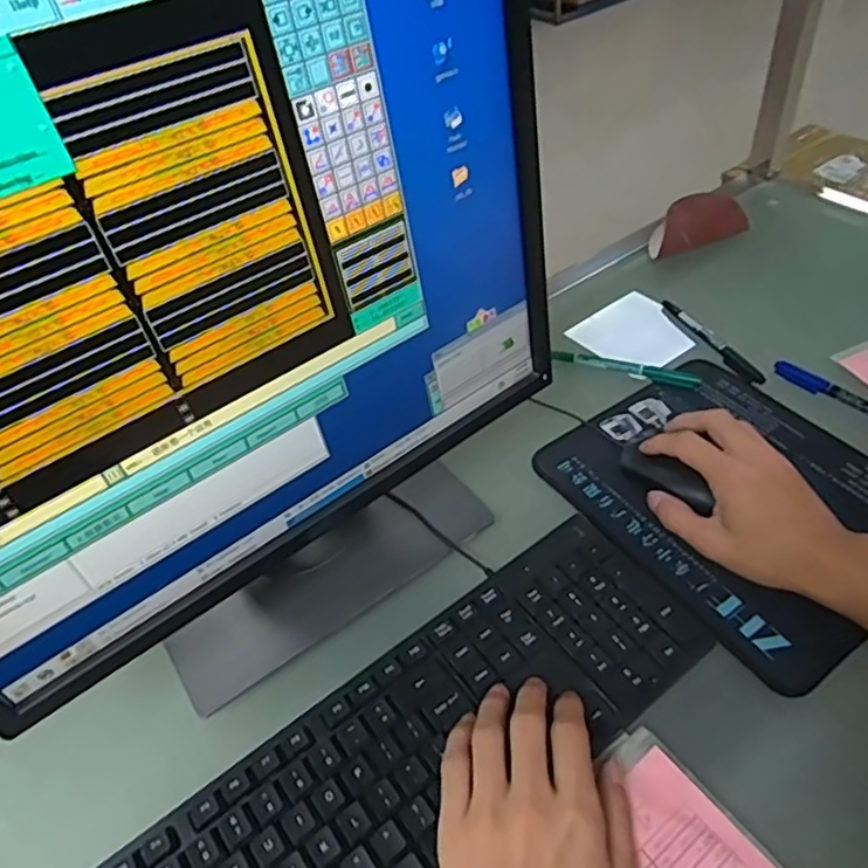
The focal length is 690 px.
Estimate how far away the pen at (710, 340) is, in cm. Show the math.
Opposite edges: (661, 301), (763, 384)
Physical span across the view ≈ 12.2 cm
Apparent span = √((763 − 661)² + (384 − 301)²) = 132 px
Depth = focal length × physical span / apparent span = 690 × 12.2 / 132 = 63.8 cm
